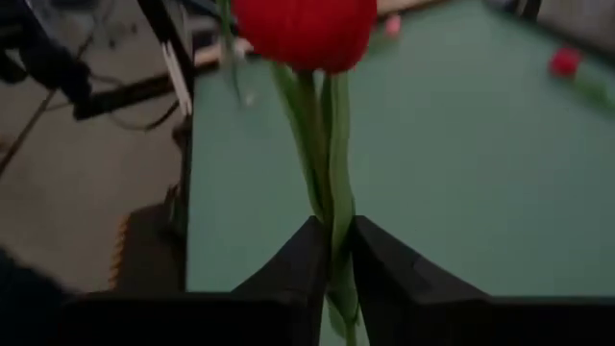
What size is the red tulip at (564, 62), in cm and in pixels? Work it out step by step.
True size: about 4.5 cm
Endpoints: (560, 75), (570, 49)
Size in the image = sqrt((570 - 560)^2 + (75 - 49)^2) = 28 px
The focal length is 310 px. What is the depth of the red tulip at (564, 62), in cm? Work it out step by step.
Distance from the camera = focal length * true size / size in the image = 310 * 4.5 / 28 = 49.8 cm
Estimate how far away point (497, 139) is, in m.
0.46
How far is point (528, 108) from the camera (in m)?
0.49
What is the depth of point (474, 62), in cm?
59.2
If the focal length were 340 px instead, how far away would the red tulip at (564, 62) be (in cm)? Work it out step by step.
Distance from the camera = focal length * true size / size in the image = 340 * 4.5 / 28 = 54.6 cm
